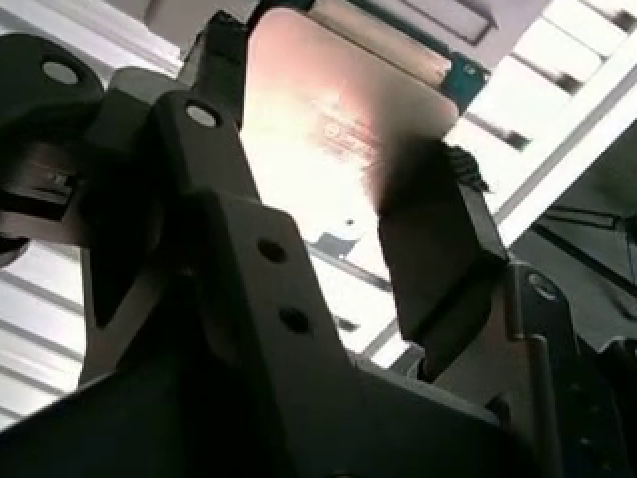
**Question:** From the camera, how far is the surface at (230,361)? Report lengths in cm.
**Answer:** 7.5 cm

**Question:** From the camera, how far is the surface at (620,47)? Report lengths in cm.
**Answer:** 39.1 cm

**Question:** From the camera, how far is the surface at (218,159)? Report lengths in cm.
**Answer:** 10.1 cm

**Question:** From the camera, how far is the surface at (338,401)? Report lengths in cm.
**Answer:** 7.4 cm

